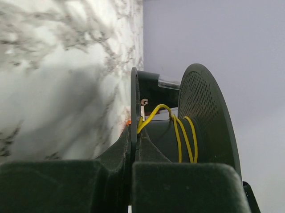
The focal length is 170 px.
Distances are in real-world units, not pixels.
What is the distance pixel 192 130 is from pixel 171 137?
21mm

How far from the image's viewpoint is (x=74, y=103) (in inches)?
7.06

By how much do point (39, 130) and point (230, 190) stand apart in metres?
0.136

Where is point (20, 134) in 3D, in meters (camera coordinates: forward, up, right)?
(0.113, -0.017, -0.081)

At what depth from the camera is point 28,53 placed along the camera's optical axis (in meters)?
0.118

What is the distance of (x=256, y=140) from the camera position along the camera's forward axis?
726 mm

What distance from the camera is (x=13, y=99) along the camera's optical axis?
10.7 centimetres

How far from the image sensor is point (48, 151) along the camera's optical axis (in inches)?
5.52

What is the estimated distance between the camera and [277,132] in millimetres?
707

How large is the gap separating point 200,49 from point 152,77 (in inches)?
13.20

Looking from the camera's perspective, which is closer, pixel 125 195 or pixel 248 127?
pixel 125 195

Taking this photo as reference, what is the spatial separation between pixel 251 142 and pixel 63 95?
79.3 centimetres

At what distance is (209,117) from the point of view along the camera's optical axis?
5.59 inches

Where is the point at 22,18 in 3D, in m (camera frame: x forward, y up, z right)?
(0.113, 0.059, -0.079)

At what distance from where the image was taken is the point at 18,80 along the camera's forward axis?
4.34 inches

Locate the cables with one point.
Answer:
(177, 139)

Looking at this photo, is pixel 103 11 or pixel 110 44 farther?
pixel 110 44

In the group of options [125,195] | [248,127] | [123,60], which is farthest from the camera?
[248,127]
